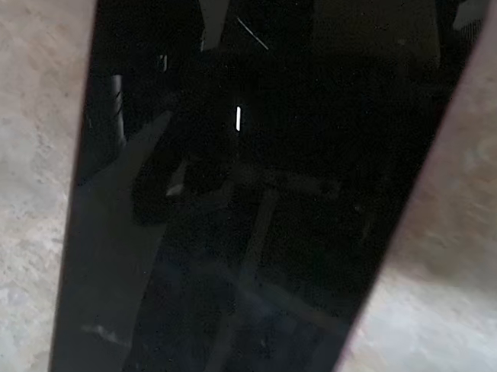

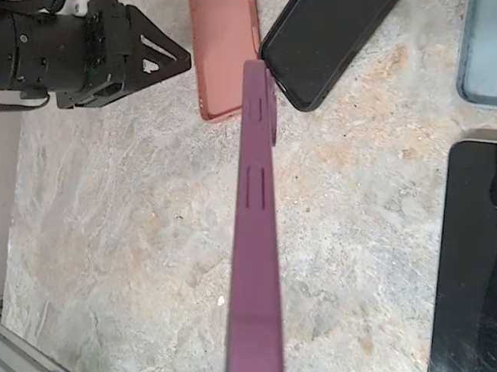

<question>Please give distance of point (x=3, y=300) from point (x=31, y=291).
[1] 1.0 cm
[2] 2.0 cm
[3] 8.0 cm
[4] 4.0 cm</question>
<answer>3</answer>
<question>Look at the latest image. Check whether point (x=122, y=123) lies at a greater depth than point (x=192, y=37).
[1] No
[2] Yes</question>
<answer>2</answer>
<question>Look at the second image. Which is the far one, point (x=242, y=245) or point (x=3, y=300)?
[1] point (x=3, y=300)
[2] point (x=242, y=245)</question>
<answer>1</answer>
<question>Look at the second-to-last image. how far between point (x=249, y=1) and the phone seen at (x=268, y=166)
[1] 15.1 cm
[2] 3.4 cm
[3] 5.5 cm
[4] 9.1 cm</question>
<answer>2</answer>
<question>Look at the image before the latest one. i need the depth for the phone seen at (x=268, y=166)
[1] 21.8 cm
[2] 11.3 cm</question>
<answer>2</answer>
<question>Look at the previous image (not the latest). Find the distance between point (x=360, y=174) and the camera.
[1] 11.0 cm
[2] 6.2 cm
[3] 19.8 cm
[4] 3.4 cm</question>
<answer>1</answer>
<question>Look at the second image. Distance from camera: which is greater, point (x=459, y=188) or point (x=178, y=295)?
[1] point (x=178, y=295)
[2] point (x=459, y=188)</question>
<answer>1</answer>
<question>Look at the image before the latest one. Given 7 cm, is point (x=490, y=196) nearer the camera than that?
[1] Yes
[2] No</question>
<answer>2</answer>
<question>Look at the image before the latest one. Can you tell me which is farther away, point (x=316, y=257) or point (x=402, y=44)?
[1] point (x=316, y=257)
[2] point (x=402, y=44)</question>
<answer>1</answer>
